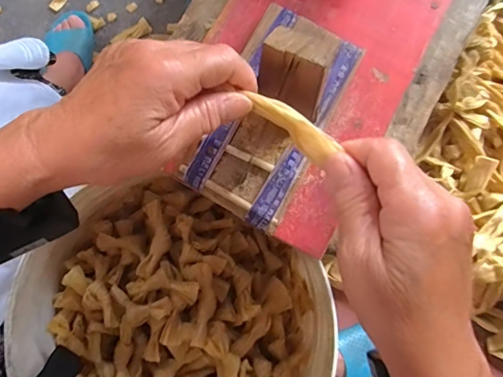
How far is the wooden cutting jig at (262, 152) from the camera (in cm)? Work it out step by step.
Opposite edges: (317, 25), (222, 207)
Physical size ≈ 14.3 cm
Size in the image = √((317 − 222)² + (207 − 25)²) = 205 px
Focal length ≈ 430 px
Depth = focal length × physical size / size in the image = 430 × 14.3 / 205 = 30.0 cm
